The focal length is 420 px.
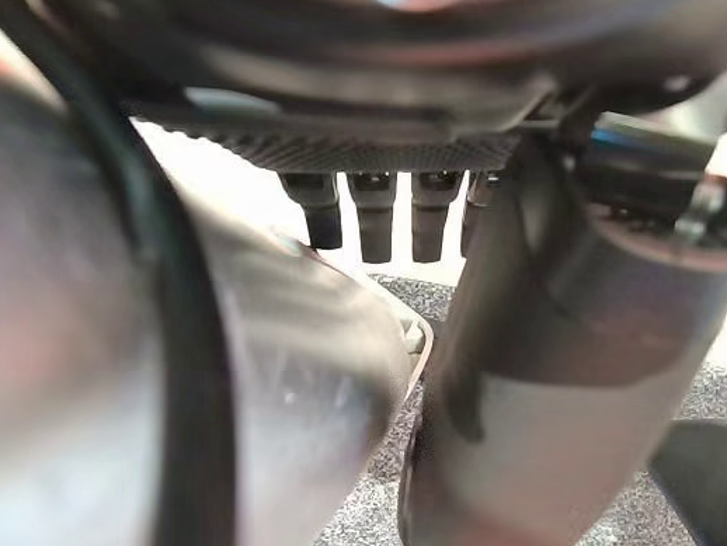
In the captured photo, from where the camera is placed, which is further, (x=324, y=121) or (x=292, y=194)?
(x=292, y=194)

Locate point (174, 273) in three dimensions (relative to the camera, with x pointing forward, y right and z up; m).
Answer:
(0.063, -0.026, 0.000)

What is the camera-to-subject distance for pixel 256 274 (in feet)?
0.281

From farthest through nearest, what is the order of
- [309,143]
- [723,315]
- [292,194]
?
[292,194] > [309,143] > [723,315]

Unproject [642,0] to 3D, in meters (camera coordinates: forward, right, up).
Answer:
(0.042, 0.029, 0.028)

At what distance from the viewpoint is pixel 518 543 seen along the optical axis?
9.1 cm

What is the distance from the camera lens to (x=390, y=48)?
0.052 m

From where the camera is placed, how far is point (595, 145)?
2.06 inches

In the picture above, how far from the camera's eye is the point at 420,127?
0.066 meters

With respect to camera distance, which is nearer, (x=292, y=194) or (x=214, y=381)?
(x=214, y=381)

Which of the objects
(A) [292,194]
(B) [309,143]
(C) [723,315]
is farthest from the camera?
(A) [292,194]

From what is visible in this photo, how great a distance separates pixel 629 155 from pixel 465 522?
82 mm

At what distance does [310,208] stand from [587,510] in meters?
0.113

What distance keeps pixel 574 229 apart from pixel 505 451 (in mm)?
45

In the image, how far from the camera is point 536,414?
0.069 m

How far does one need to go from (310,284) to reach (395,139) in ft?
0.156

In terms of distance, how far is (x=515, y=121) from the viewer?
6.1cm

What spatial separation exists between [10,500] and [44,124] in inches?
1.77

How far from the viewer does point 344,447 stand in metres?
0.100

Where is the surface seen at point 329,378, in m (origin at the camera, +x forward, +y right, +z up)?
(0.100, -0.008, -0.025)

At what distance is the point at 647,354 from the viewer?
0.057 metres

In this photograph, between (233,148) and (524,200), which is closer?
(524,200)

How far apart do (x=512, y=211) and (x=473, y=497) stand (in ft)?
0.201
